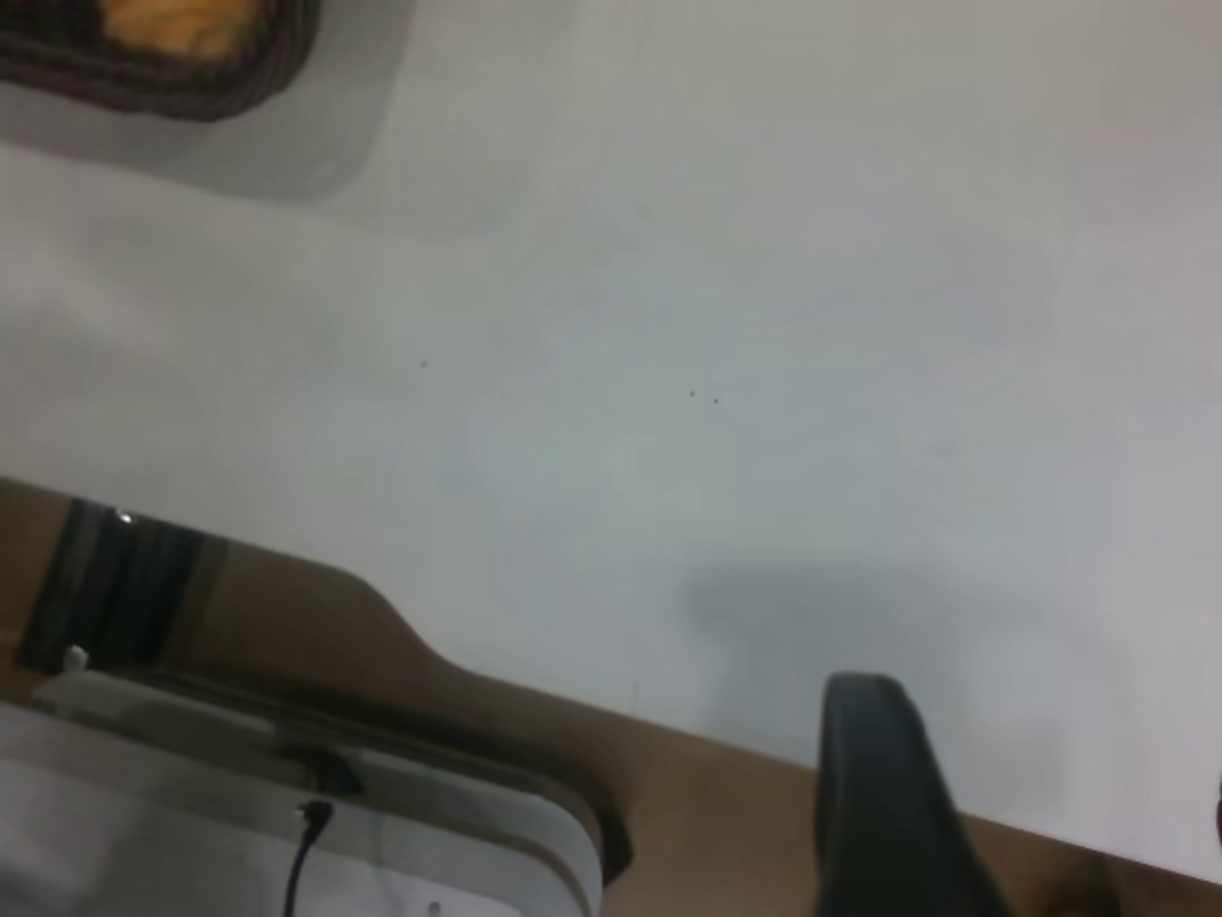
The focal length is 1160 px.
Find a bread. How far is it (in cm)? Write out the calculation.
Location: (197, 29)
Opposite edges: (104, 30), (251, 30)
Apparent span = 251 - 104 = 147 px
Actual span ≈ 5.0 cm
Depth = focal length * actual span / apparent span = 1160 * 5.0 / 147 = 39.5 cm
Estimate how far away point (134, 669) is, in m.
1.295
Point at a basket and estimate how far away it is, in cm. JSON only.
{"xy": [48, 52], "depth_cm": 37.9}
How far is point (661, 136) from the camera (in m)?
0.463
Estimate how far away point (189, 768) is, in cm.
93.8
